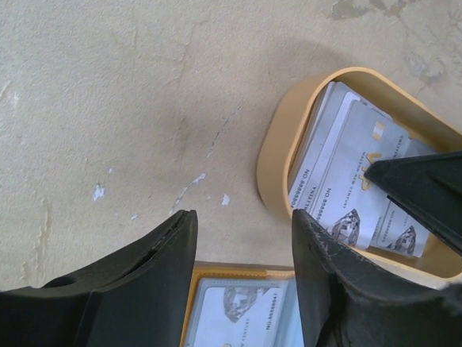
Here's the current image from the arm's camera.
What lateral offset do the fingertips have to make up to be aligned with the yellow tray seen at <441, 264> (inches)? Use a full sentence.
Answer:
The lateral shift required before the jaws line up with the yellow tray seen at <441, 264> is 5.9 inches to the right.
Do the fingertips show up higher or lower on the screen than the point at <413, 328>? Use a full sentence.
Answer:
The fingertips are higher in the photo.
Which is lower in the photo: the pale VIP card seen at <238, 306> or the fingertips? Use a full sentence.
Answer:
In the photo, the pale VIP card seen at <238, 306> appears lower than the fingertips.
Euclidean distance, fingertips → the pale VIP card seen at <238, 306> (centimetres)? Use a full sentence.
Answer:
Distance from the claw tips to the pale VIP card seen at <238, 306> is estimated at 8.8 centimetres.
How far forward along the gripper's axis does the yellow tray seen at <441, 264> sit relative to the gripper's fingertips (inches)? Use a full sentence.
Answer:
The approach depth from the fingertips to the yellow tray seen at <441, 264> is about 1.4 inches.
